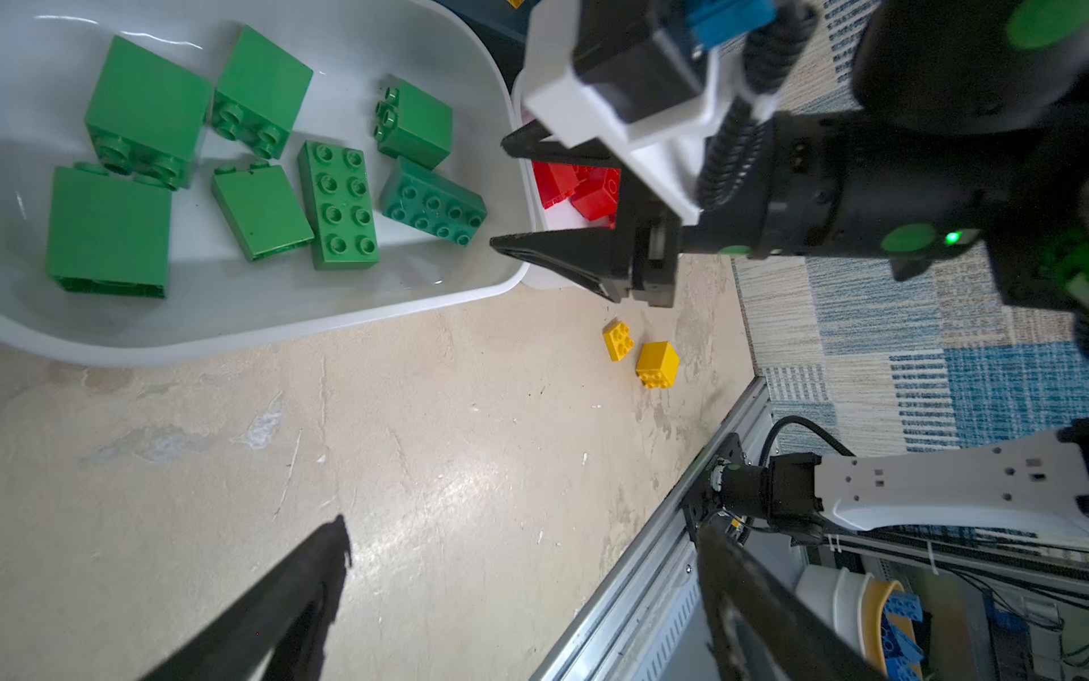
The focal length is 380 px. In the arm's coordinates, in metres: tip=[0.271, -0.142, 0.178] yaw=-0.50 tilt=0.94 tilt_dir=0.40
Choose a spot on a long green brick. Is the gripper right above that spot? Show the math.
Long green brick: pixel (330, 166)
Spot straight below the gripper: (329, 476)
Error right in the picture ~ -0.022 m
Error up in the picture ~ 0.162 m
Picture right, in the arm's axes = (cos(yaw), sin(yaw)) = (cos(-0.50), sin(-0.50)) = (0.878, -0.479)
Picture up, in the arm's axes = (-sin(yaw), cos(yaw)) = (0.479, 0.878)
Move = error right * picture right + error up * picture up = -0.022 * (0.878, -0.479) + 0.162 * (0.479, 0.878) = (0.058, 0.153) m
New position = tip + move = (0.271, -0.142) + (0.058, 0.153) = (0.329, 0.011) m
Distance to move = sqrt(0.058**2 + 0.153**2) = 0.164 m
Lined up (within 0.02 m)? 0.164 >= 0.02, so no
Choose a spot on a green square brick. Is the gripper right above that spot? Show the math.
Green square brick: pixel (145, 117)
Spot straight below the gripper: (329, 476)
Error right in the picture ~ -0.096 m
Error up in the picture ~ 0.144 m
Picture right, in the arm's axes = (cos(yaw), sin(yaw)) = (cos(-0.50), sin(-0.50)) = (0.878, -0.479)
Picture up, in the arm's axes = (-sin(yaw), cos(yaw)) = (0.479, 0.878)
Move = error right * picture right + error up * picture up = -0.096 * (0.878, -0.479) + 0.144 * (0.479, 0.878) = (-0.015, 0.172) m
New position = tip + move = (0.271, -0.142) + (-0.015, 0.172) = (0.256, 0.030) m
Distance to move = sqrt((-0.015)**2 + 0.172**2) = 0.173 m
Lined up (within 0.02 m)? 0.173 >= 0.02, so no
